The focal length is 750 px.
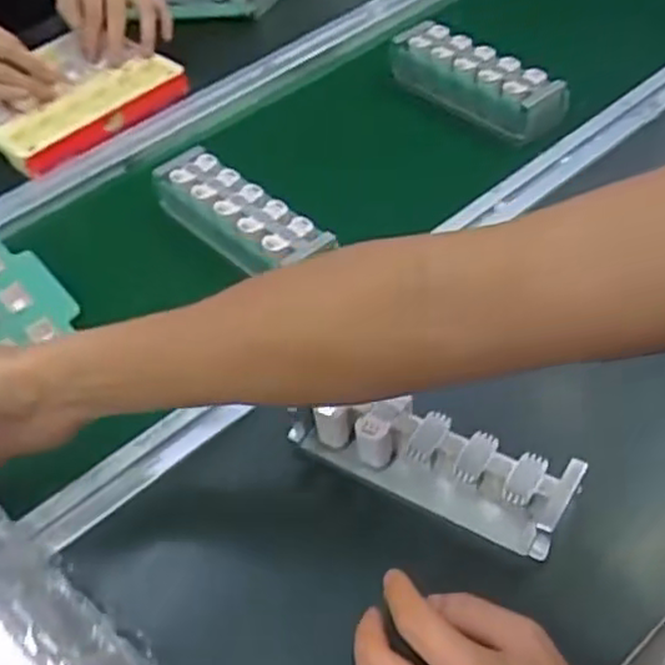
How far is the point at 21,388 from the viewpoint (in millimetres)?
445

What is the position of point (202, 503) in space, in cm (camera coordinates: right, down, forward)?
(-9.0, 12.0, 51.4)

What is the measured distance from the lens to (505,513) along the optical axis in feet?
1.495

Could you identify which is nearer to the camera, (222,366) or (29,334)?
(222,366)

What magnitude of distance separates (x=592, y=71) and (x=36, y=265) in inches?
41.37

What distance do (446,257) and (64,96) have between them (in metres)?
0.616

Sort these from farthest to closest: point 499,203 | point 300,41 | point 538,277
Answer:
point 300,41 → point 499,203 → point 538,277

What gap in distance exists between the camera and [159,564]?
1.652 ft

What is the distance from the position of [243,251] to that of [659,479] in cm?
37.1

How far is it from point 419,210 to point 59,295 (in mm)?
541

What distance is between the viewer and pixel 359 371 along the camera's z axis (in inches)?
15.53

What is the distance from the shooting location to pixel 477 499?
0.464 m

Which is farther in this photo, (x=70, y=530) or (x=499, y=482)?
(x=70, y=530)

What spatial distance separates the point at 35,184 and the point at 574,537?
58.9 centimetres

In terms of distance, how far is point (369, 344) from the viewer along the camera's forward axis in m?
0.386

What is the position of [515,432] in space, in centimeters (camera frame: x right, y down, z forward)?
(12.5, 6.9, 50.0)

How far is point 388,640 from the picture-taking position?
1.192ft

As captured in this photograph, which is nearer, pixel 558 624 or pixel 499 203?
pixel 558 624

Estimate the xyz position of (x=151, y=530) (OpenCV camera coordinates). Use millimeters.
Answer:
(-124, 137, 506)

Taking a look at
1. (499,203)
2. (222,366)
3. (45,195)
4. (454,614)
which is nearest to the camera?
(454,614)

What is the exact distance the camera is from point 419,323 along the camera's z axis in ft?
1.225

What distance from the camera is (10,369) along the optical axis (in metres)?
0.442

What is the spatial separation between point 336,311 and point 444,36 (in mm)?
531
